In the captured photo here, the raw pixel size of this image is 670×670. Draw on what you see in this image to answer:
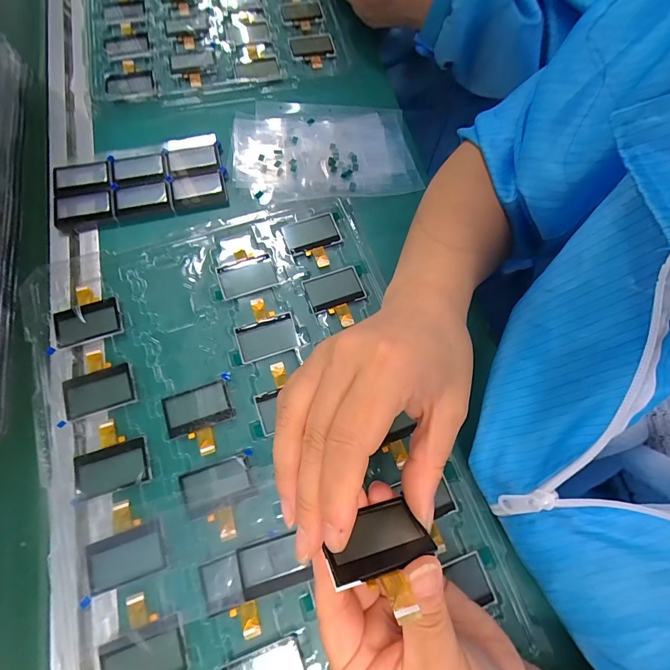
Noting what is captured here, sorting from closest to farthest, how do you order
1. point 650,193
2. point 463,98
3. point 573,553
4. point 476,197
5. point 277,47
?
1. point 650,193
2. point 573,553
3. point 476,197
4. point 277,47
5. point 463,98

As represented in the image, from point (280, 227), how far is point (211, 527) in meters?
0.23

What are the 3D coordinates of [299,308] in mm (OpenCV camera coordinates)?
(-29, -21, 291)

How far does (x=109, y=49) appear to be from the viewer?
0.37 meters

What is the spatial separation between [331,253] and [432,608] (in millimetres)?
244

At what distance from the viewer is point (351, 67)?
0.37 meters

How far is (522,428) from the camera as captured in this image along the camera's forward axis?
0.22 meters

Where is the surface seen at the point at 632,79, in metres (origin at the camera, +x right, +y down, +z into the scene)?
(0.153, -0.132, 0.188)

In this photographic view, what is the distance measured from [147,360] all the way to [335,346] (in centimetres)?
17.6

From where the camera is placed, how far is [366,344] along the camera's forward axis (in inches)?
6.21

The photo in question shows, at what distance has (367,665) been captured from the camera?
0.527 ft

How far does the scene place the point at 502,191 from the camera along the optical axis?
0.843ft

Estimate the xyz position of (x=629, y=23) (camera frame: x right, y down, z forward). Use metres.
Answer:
(0.158, -0.167, 0.196)

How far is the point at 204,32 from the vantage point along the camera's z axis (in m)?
0.38

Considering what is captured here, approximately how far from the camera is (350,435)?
139mm

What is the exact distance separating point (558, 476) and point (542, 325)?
0.08 meters

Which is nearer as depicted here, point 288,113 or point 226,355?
point 226,355

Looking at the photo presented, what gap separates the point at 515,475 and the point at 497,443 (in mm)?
22

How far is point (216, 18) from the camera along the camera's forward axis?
388 mm

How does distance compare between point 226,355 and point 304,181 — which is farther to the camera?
point 304,181

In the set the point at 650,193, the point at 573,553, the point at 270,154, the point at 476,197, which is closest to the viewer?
the point at 650,193

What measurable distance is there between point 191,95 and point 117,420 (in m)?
0.31

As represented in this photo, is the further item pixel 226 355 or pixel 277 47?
pixel 277 47
